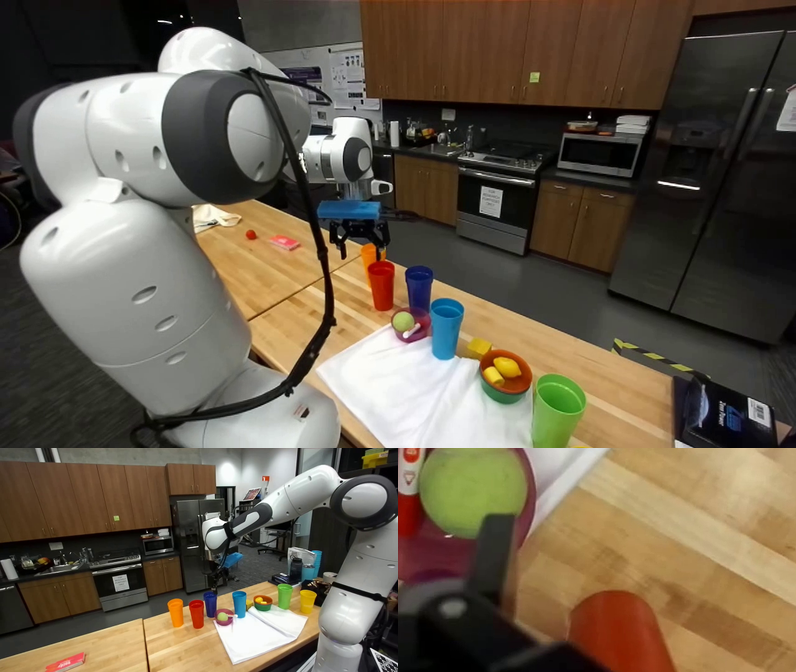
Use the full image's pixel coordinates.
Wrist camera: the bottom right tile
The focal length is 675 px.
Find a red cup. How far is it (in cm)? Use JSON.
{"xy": [625, 645], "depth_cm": 39.1}
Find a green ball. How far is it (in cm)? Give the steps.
Position in the image: (472, 479)
Edge pixels: (424, 506), (521, 459)
Apparent size = sqrt((521 - 424)^2 + (506 - 459)^2) = 108 px
Real size ≈ 6.3 cm
Depth = focal length * real size / apparent size = 675 * 6.3 / 108 = 39.4 cm
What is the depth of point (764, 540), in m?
0.46
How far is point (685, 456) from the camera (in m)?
0.45
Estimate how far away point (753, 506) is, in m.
0.45
